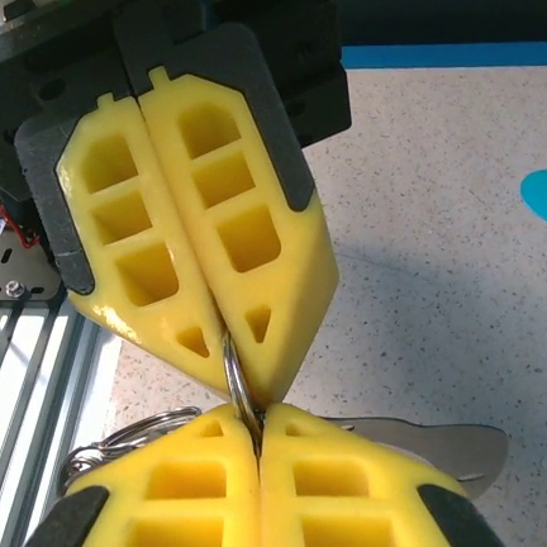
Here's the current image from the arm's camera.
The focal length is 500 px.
Should a stitched panorama frame go on the right or left edge to reveal more space on the side of the gripper opposite the silver blade at <470, 452>? Answer: left
If only the silver blade at <470, 452> can be moved, which way, right or left, should it go in the camera image to line up with the gripper? Answer: left
